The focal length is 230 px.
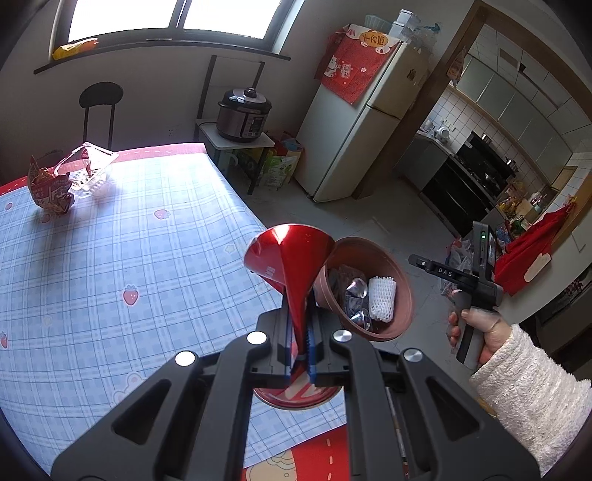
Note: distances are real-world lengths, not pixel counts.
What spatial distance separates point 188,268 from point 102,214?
0.203 metres

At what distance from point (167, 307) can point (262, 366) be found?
260 mm

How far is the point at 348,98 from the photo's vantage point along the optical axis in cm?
122.2

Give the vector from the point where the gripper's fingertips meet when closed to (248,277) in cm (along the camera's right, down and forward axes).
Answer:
(-6.9, 2.3, 19.0)

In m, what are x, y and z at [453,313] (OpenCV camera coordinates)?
(0.245, 0.119, 0.281)

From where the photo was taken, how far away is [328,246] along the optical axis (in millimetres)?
110

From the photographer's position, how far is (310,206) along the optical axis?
171.8 centimetres

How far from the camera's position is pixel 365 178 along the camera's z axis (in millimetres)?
1897

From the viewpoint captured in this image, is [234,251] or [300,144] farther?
[300,144]

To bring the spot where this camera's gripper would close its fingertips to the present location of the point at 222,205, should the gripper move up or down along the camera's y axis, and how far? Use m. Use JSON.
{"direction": "up", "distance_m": 0.092}

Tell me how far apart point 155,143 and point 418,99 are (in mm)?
1871

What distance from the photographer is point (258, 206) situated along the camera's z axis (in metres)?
1.513

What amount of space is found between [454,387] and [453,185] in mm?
3216

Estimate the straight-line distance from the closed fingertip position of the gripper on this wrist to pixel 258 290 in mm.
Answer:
192

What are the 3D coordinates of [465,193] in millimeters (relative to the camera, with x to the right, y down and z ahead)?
(2198, -573, 2325)

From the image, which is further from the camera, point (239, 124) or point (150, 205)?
point (239, 124)

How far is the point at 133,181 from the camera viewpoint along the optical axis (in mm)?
362

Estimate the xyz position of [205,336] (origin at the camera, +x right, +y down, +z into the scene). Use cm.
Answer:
(-11.8, 12.8, 25.8)

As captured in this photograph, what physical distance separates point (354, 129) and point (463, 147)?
2.421 meters

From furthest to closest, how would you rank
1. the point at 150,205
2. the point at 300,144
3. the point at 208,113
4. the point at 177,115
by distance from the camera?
the point at 300,144 → the point at 208,113 → the point at 177,115 → the point at 150,205

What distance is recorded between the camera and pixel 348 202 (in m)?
1.964

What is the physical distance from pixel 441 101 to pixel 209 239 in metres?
3.822

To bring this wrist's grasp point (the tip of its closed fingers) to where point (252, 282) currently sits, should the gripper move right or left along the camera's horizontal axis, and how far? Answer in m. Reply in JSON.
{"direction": "left", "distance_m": 0.063}

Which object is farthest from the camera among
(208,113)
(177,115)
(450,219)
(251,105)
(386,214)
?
(450,219)

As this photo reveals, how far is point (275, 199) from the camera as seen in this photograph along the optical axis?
162.2 cm

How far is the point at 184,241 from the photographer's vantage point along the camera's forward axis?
0.333 metres

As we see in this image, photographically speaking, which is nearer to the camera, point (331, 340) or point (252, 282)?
point (331, 340)
